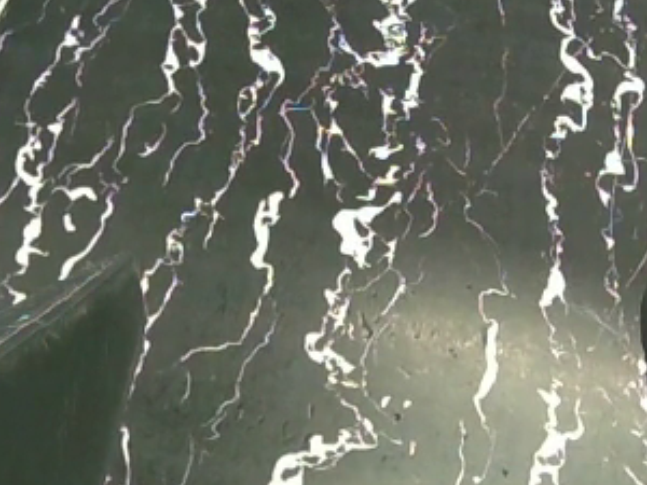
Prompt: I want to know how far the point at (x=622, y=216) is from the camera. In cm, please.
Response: Roughly 53.2 centimeters.

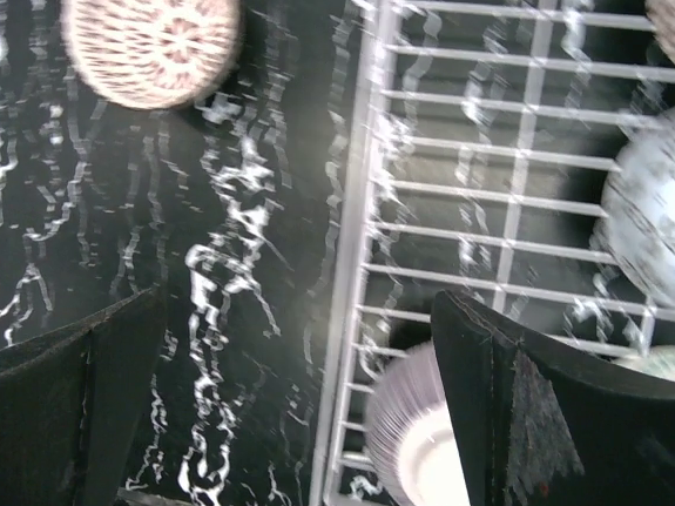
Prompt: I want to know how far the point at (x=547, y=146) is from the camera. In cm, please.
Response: Roughly 30.7 centimeters.

